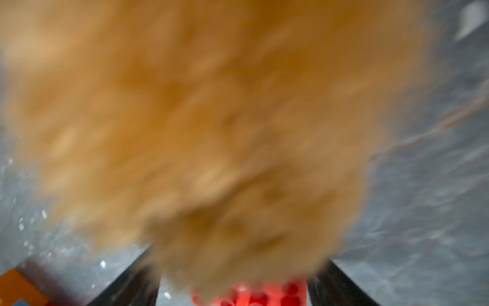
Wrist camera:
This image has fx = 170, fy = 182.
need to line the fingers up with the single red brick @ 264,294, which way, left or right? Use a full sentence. To line up with the single red brick @ 264,294, the gripper must shift right.
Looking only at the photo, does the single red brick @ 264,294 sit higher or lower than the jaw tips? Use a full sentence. In the photo, the single red brick @ 264,294 appears lower than the jaw tips.
